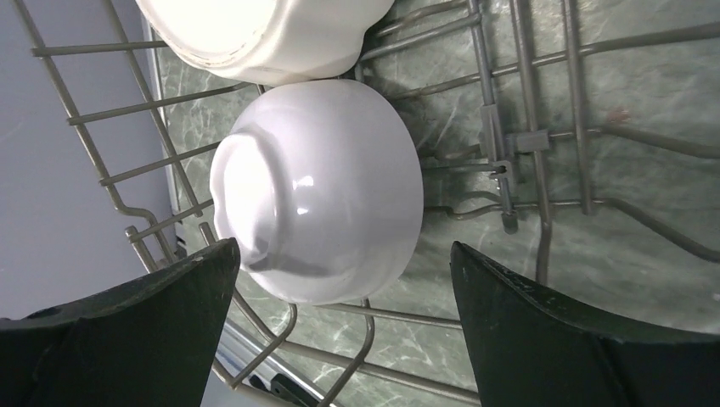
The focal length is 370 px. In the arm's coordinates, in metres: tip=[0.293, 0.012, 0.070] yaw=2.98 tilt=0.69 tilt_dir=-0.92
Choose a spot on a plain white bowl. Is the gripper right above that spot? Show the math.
Plain white bowl: at (316, 178)
Where the gripper would land: (344, 248)
Error right in the image ~ -0.003 m
Error up in the image ~ 0.033 m
Image right, in the arm's axes = (cos(yaw), sin(yaw)) = (cos(2.98), sin(2.98)) = (-0.987, 0.161)
Image up, in the arm's axes = (-sin(yaw), cos(yaw)) = (-0.161, -0.987)
Move = error right * image right + error up * image up = -0.003 * (-0.987, 0.161) + 0.033 * (-0.161, -0.987) = (-0.002, -0.033) m
Goal = tip + move = (0.293, 0.012) + (-0.002, -0.033) = (0.291, -0.021) m
Length of the move = sqrt((-0.002)**2 + (-0.033)**2) = 0.033 m
Lined up (within 0.02 m)? 0.033 >= 0.02, so no
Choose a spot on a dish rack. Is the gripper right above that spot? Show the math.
Dish rack: at (501, 146)
Where the gripper would land: (344, 248)
Error right in the image ~ 0.046 m
Error up in the image ~ 0.038 m
Image right, in the arm's axes = (cos(yaw), sin(yaw)) = (cos(2.98), sin(2.98)) = (-0.987, 0.161)
Image up, in the arm's axes = (-sin(yaw), cos(yaw)) = (-0.161, -0.987)
Move = error right * image right + error up * image up = 0.046 * (-0.987, 0.161) + 0.038 * (-0.161, -0.987) = (-0.052, -0.030) m
Goal = tip + move = (0.293, 0.012) + (-0.052, -0.030) = (0.241, -0.018) m
Length of the move = sqrt((-0.052)**2 + (-0.030)**2) = 0.060 m
Lined up (within 0.02 m)? 0.060 >= 0.02, so no
